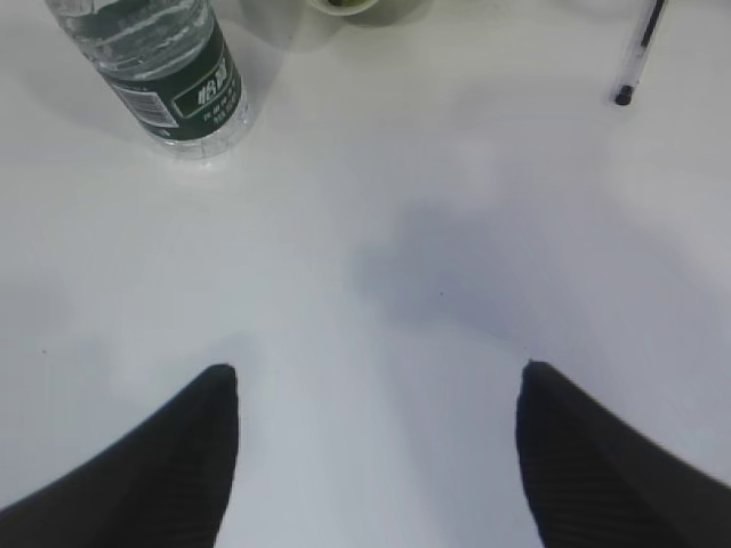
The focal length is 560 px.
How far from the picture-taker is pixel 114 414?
279 mm

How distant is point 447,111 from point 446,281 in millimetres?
102

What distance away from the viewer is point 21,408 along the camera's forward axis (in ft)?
0.921

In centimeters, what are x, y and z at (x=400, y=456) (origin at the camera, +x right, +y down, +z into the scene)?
(1.6, 9.6, 27.0)

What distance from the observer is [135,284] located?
298 mm

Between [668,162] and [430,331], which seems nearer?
[430,331]

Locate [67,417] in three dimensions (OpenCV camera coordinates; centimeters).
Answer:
(-14.7, 8.0, 27.9)

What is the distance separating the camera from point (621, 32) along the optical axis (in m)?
0.340

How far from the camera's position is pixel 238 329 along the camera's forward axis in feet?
0.950

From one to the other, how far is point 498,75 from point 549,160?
6.1 centimetres

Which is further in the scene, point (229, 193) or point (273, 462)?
point (229, 193)

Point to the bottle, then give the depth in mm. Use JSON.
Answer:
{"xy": [154, 63], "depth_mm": 234}

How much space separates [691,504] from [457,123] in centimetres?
27.5

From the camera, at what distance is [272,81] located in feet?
1.092

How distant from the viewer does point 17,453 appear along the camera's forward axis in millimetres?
275

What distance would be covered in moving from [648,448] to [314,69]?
296 millimetres

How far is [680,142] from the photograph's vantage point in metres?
0.317

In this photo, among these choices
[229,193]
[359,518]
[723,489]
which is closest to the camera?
[723,489]
